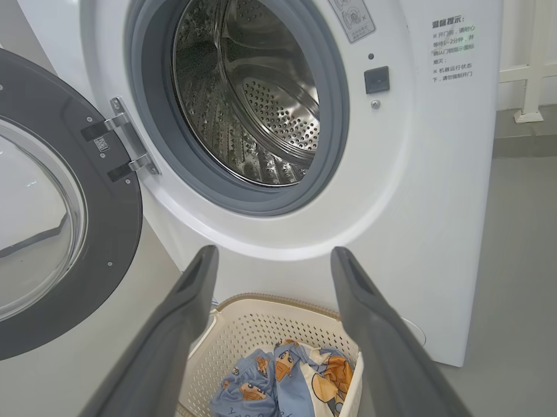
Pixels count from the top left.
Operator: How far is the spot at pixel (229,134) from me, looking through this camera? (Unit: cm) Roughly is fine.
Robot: 66 centimeters or so.
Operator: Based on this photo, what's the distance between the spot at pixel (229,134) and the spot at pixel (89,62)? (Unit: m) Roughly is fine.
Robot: It comes to 0.29 meters.
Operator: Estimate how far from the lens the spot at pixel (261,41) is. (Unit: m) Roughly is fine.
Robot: Roughly 0.67 meters.
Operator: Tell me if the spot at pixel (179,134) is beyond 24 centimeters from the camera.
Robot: Yes.
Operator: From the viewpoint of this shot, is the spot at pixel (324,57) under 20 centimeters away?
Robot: No.
